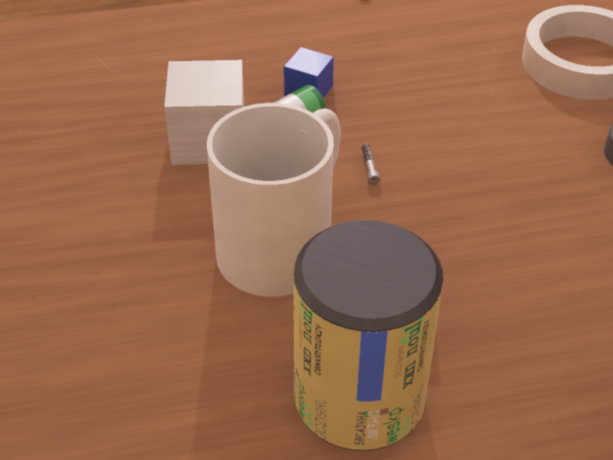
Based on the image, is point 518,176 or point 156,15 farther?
point 156,15

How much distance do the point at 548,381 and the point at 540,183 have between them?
6.78 inches

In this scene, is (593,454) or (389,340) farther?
(593,454)

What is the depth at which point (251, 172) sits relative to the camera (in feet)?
2.110

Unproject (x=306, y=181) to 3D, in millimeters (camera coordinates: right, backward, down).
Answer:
(0, -566, -27)

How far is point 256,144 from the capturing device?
62.8 cm

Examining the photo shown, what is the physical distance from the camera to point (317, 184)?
0.575 meters

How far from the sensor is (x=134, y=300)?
62.3 cm

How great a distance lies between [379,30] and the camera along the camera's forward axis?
0.834 m

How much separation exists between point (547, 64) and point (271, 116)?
0.860 feet

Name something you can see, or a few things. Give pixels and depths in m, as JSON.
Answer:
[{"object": "bolt", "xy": [370, 166], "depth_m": 0.702}, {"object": "cube", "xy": [308, 72], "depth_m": 0.744}]

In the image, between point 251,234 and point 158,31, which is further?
point 158,31

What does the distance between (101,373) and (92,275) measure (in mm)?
79

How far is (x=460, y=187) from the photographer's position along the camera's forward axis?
698 millimetres

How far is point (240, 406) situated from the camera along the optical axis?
0.567 metres

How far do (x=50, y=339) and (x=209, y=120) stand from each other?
0.611 ft

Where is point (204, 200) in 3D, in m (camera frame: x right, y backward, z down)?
(-0.070, -0.687, -0.020)

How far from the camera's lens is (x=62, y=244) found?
0.656 meters
